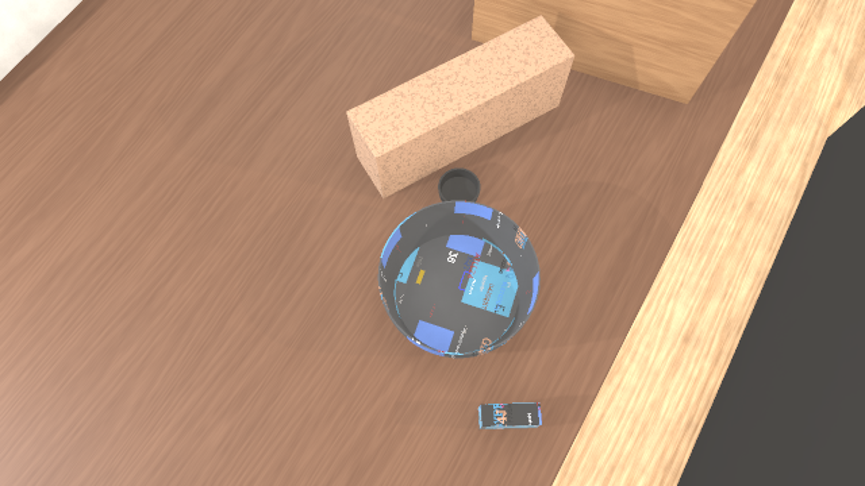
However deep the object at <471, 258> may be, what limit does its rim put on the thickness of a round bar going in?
144 mm
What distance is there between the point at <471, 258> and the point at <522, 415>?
165 mm
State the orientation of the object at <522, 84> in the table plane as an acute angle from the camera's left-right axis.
31 deg
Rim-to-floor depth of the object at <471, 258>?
56 mm
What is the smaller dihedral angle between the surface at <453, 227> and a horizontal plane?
71 deg
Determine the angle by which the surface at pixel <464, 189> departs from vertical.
90 deg
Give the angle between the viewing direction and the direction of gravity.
21 deg
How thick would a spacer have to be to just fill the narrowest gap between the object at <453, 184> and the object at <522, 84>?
14 mm
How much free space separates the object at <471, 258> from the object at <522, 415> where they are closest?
42 mm
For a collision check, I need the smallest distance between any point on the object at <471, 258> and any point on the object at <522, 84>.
55 mm
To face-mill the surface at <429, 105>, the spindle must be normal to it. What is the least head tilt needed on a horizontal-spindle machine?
90 deg
